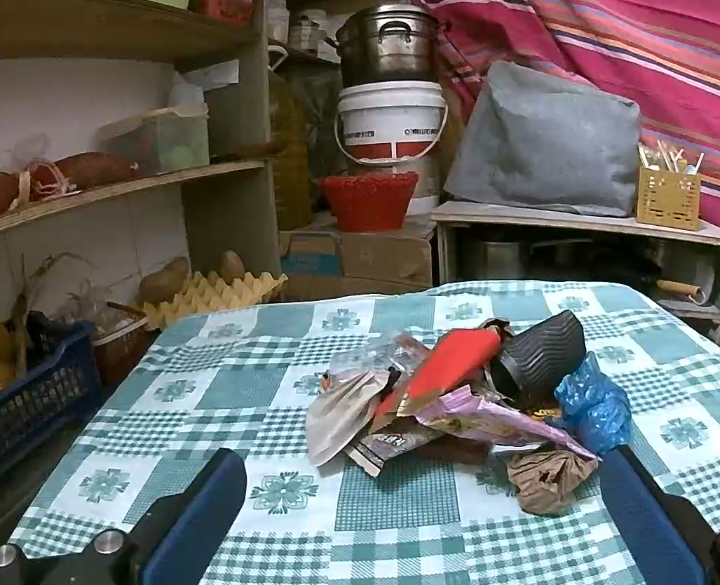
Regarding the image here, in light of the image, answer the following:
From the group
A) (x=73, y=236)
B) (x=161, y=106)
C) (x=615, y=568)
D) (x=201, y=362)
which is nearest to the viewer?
(x=615, y=568)

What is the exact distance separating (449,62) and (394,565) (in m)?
1.362

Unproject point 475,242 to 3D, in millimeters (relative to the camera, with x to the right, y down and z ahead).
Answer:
(286, -128, 1051)

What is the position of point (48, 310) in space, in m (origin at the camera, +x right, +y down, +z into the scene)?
(-0.581, 0.017, 0.648)

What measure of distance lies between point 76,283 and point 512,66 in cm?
110.3

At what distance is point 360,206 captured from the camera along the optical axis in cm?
96.5

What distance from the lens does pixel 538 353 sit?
315 millimetres

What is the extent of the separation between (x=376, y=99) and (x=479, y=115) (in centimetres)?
26.9

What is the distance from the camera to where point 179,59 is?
33.54 inches

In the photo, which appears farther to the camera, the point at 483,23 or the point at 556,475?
the point at 483,23

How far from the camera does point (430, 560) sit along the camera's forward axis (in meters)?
0.211

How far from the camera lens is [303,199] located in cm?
113.6

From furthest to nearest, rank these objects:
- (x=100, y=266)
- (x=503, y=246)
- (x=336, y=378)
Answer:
(x=503, y=246) > (x=100, y=266) > (x=336, y=378)

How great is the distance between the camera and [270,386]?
425 mm

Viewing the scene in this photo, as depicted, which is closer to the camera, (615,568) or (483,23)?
(615,568)

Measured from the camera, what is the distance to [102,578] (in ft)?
0.179

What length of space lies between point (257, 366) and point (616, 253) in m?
0.997

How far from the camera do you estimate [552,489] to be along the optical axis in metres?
0.218

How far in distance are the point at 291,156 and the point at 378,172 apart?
23.5 centimetres

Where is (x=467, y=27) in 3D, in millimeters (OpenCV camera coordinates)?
(303, -841, 1143)

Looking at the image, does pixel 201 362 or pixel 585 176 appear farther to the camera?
pixel 585 176

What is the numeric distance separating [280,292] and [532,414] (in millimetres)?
772

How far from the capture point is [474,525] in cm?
23.3
